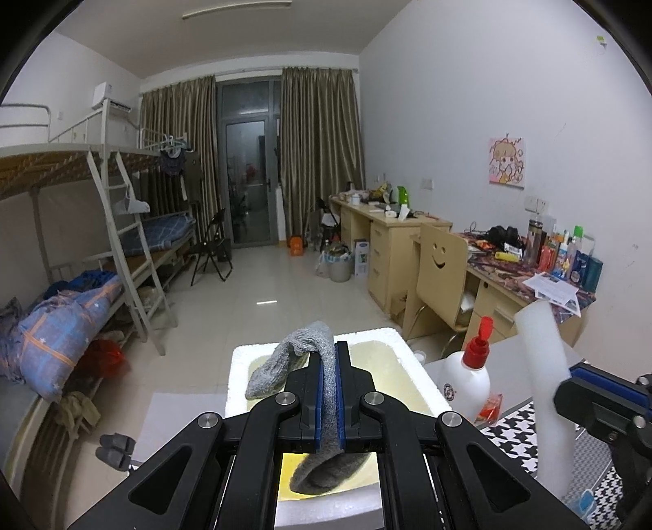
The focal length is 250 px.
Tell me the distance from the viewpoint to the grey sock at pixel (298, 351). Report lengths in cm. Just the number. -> 11.6
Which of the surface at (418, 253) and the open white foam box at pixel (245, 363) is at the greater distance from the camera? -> surface at (418, 253)
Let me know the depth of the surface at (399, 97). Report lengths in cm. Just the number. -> 205.4
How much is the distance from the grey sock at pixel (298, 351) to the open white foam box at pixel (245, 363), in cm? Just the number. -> 13.1
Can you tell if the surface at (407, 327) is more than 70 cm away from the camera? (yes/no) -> yes
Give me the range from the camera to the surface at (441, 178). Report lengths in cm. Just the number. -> 178.7
